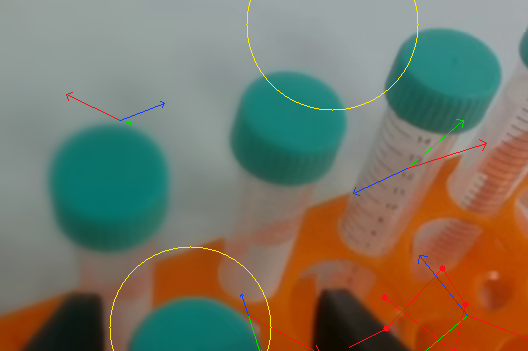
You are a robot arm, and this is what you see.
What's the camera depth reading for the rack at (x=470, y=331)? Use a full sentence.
The image puts the rack at (x=470, y=331) at a depth of 20.1 cm.
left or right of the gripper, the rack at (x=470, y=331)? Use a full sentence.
For alignment with the rack at (x=470, y=331), the direction of travel is right.
